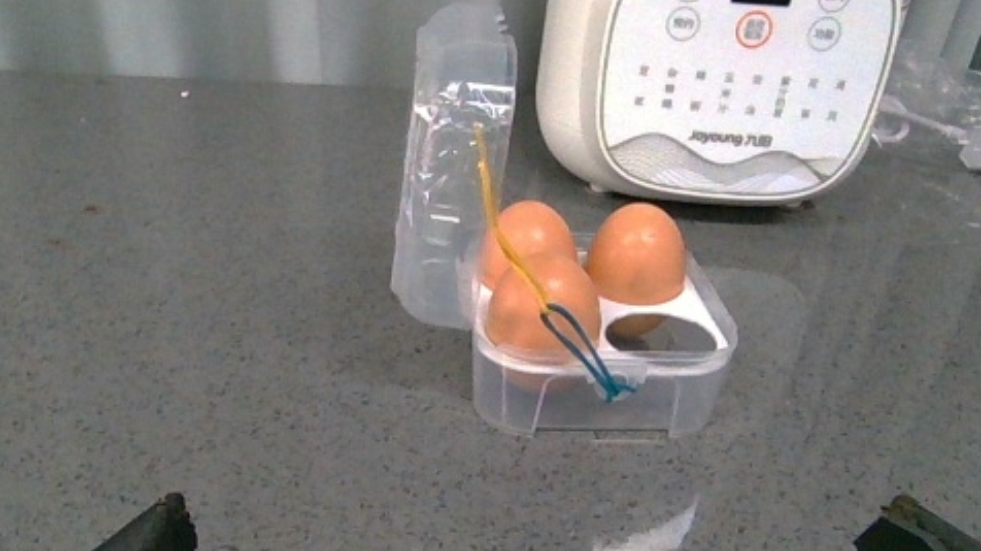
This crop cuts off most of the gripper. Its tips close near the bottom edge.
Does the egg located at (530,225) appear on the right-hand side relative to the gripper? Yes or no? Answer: Yes
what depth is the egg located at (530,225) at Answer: Approximately 33.1 centimetres
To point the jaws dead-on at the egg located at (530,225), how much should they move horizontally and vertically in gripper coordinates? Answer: Right 2.2 centimetres, down 5.2 centimetres
